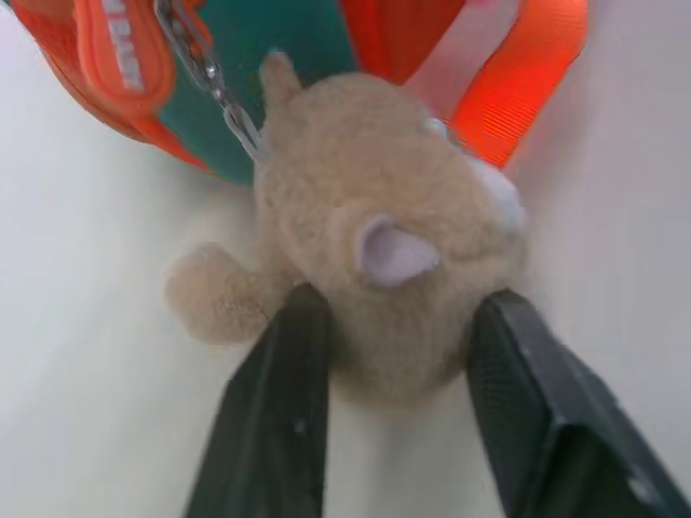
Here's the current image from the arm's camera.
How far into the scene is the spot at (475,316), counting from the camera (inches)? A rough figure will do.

3

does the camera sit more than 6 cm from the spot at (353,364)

Yes.

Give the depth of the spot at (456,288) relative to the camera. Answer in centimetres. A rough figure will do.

8

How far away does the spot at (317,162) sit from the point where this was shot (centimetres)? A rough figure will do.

8

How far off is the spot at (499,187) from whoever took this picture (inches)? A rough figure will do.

3

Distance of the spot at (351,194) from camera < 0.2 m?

Yes.

